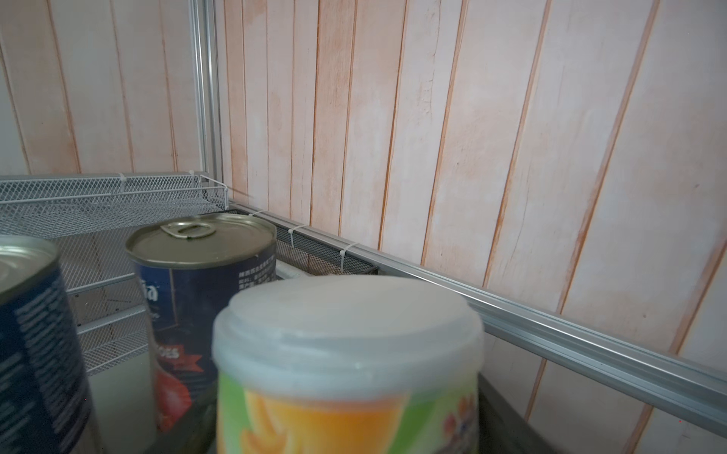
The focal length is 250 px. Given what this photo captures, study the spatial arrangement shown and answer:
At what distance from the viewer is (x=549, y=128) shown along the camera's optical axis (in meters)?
0.235

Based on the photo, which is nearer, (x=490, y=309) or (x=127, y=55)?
(x=490, y=309)

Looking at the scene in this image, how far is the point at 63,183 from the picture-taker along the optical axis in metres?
0.390

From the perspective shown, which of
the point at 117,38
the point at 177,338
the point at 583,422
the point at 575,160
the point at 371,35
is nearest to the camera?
the point at 177,338

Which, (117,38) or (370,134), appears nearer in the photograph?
(370,134)

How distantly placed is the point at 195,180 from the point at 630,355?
662 millimetres

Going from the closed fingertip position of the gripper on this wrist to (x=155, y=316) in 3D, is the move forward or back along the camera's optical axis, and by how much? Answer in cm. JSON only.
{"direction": "forward", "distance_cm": 2.3}

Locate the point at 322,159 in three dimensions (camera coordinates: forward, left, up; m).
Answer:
(0.408, 0.038, 0.094)

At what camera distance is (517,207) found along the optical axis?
0.850 feet

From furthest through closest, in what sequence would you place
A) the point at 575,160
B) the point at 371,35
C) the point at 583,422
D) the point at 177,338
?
1. the point at 371,35
2. the point at 583,422
3. the point at 575,160
4. the point at 177,338

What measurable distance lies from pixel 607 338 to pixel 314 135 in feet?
1.323

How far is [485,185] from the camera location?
27.4cm

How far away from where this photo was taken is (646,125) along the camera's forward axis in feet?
0.654

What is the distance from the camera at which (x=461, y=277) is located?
0.302 metres

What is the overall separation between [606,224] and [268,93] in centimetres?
48.5

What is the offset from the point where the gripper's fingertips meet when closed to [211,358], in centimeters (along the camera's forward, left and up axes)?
(3.3, 6.6, -1.4)

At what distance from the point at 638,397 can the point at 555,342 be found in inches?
2.10

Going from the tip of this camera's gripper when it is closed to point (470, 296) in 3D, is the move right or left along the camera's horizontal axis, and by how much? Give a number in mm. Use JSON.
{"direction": "right", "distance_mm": 130}

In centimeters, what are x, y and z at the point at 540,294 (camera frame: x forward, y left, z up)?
(25.6, -19.7, -6.9)

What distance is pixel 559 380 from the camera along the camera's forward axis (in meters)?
0.256

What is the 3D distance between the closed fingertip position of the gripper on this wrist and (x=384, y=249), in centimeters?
27.4

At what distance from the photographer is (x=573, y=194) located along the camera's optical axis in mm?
231

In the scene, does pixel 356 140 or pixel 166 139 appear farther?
pixel 166 139

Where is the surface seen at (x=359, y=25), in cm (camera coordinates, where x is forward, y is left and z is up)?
(33.4, -1.9, 24.3)

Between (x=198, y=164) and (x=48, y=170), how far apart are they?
22.2 centimetres

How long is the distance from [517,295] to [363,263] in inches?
6.78

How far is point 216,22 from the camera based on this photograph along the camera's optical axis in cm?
50.8
